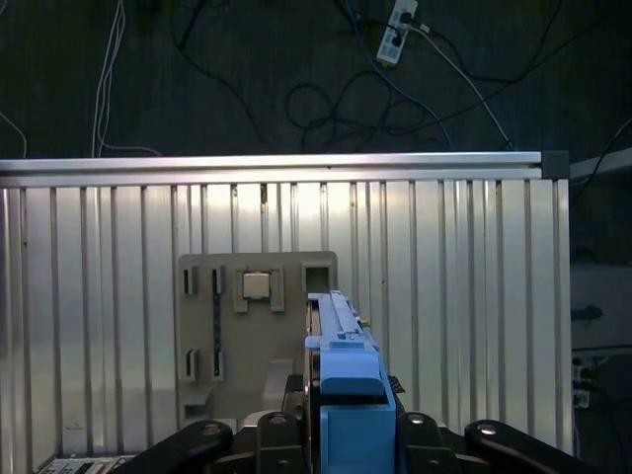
Question: If the image centre were the origin and the x-axis pointed right, would the grey fixture plate located at (207, 325)'s x value be negative or positive?
Answer: Negative.

Question: Would turning the camera left swing it toward or away from the grey fixture plate located at (207, 325)?
Answer: Toward.

Question: If the gripper traveled in a straight line from the camera to each object, which trip would be shorter, the disk or the small silver chip located at (257, 287)?
Answer: The disk.

